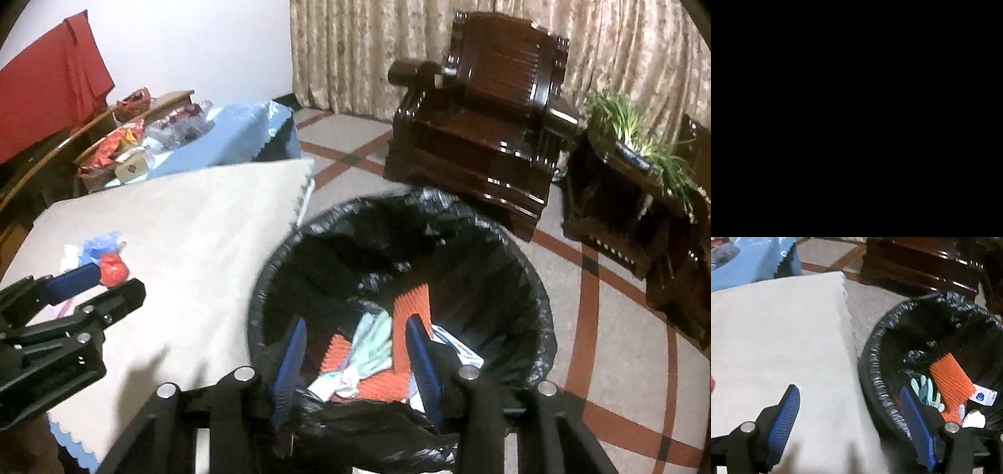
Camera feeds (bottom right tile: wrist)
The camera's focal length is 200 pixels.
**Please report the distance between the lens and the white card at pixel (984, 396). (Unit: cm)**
32.3cm

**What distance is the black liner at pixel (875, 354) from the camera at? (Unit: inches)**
12.1in

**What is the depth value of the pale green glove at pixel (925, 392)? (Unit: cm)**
40.6cm

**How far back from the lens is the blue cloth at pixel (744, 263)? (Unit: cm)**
58.1cm

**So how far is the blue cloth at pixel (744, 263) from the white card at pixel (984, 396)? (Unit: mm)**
806mm

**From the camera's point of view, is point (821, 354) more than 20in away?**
no

